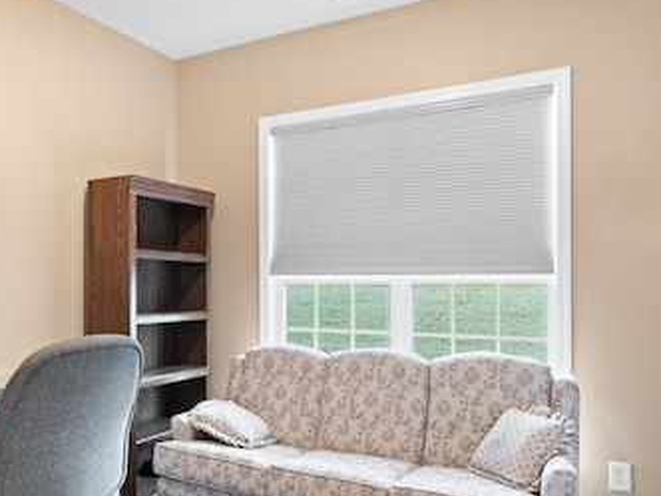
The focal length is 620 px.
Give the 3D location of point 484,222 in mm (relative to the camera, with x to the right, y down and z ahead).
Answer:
(776, -119, 3390)

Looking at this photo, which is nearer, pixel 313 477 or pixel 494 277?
pixel 313 477

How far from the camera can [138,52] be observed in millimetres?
3932

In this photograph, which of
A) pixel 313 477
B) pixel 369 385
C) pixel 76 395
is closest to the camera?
pixel 76 395

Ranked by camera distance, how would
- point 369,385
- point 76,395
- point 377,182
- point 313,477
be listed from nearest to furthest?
1. point 76,395
2. point 313,477
3. point 369,385
4. point 377,182

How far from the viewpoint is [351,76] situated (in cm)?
375

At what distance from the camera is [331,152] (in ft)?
12.4

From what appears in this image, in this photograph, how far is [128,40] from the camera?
3.85 m

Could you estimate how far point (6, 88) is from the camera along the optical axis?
9.87 ft

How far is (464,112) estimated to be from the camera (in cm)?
347

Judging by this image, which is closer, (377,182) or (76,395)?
(76,395)

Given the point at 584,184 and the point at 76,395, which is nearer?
the point at 76,395

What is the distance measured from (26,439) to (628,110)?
9.57 feet

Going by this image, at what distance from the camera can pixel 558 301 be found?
127 inches

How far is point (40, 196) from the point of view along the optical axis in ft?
10.3

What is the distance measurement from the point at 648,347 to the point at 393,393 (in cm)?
116

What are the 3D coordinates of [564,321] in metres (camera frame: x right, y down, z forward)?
(1.12, 0.37, 3.20)

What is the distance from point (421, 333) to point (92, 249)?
1.90 m

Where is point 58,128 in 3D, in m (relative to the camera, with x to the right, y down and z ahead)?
(-1.48, -0.65, 3.29)

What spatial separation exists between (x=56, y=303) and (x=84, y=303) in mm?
210

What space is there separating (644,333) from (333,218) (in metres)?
1.67

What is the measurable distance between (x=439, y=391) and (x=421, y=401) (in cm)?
10

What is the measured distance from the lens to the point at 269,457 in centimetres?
275
